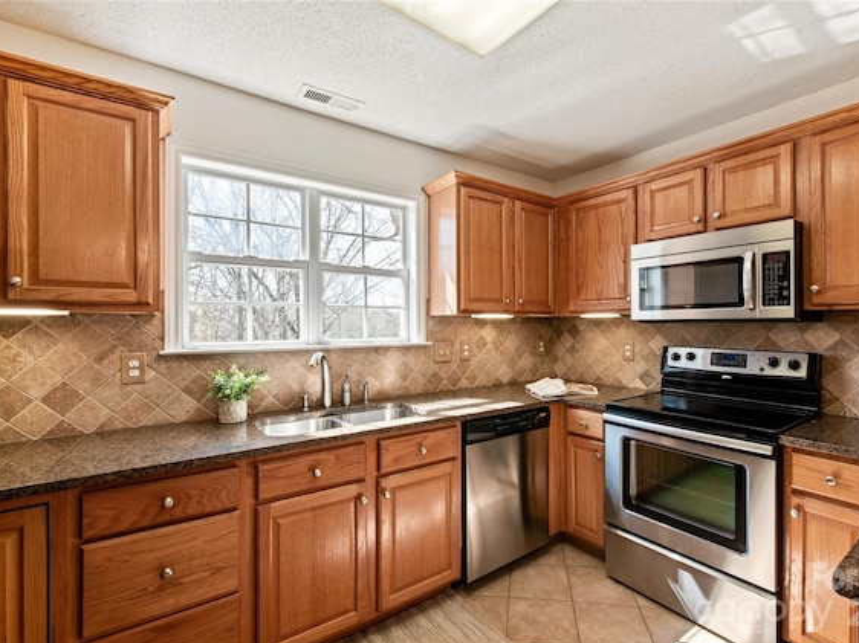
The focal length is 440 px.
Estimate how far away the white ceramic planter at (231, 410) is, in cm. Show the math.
Edge pixels: (217, 412), (248, 412)
True size ~ 14.2 cm
Size in pixels = 248 - 217 = 31 px
Depth = focal length * true size / size in pixels = 440 * 14.2 / 31 = 201.5 cm
